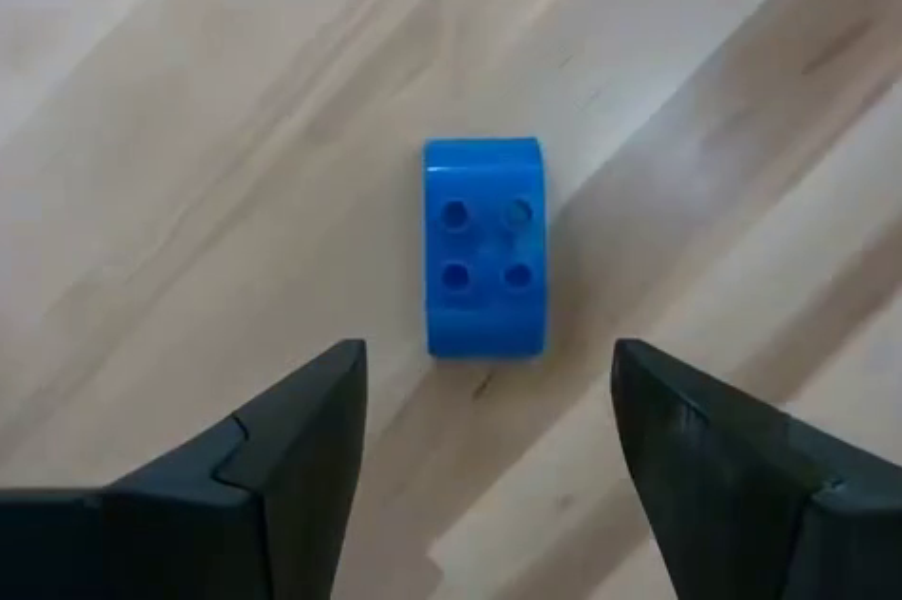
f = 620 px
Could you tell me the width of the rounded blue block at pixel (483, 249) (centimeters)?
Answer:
3.2 cm wide.
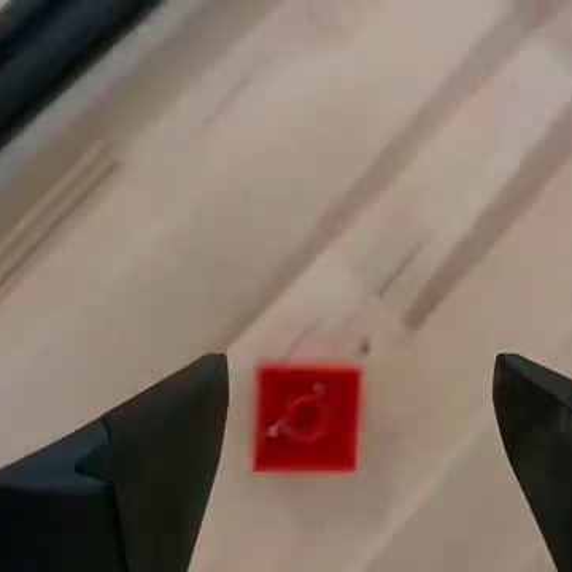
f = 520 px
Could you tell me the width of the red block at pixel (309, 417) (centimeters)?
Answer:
3.5 cm wide.
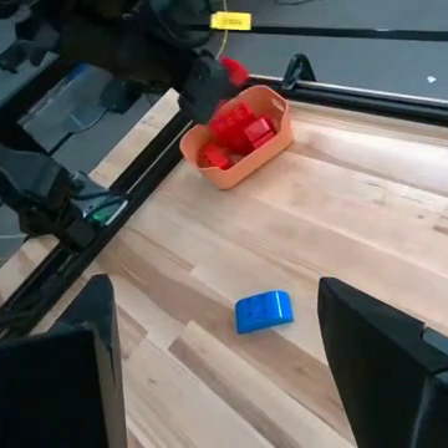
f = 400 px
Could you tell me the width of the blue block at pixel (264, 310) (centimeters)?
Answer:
3.6 cm wide.
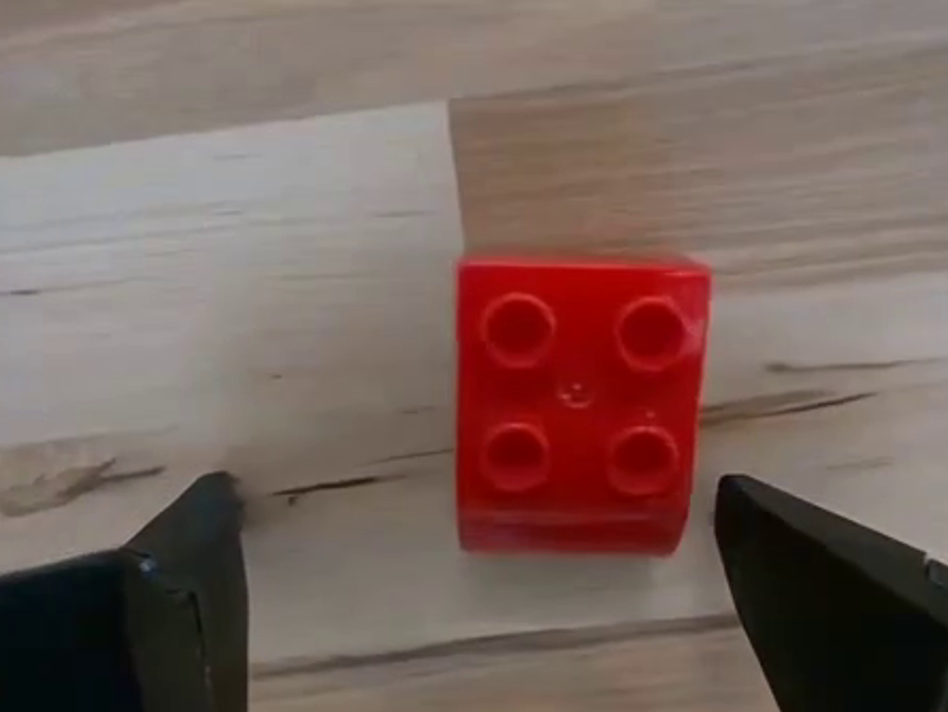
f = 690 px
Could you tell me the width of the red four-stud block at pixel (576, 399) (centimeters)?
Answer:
3.2 cm wide.
